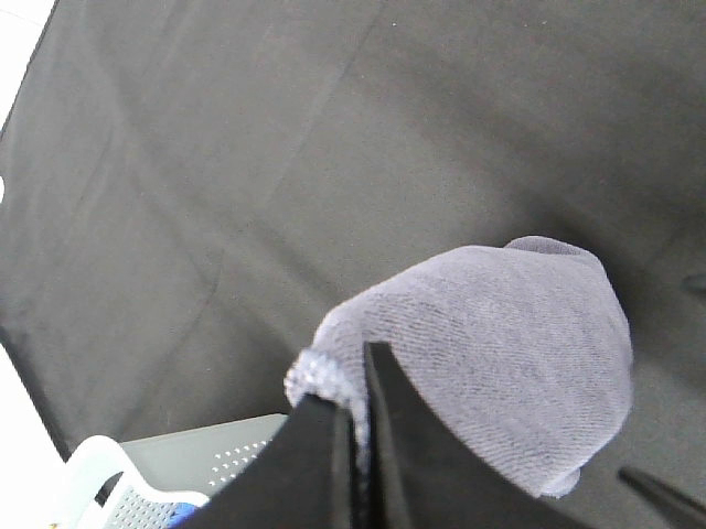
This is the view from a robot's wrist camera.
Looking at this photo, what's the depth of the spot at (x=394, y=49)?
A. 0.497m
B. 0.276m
A.
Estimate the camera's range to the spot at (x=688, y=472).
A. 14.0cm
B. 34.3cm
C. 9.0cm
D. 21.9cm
B.
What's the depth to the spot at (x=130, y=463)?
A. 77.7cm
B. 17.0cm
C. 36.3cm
C.
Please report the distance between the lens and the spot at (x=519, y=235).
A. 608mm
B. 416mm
B.
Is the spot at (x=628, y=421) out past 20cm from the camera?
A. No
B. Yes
B.
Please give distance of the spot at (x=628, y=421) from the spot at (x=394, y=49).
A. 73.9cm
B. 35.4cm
B.
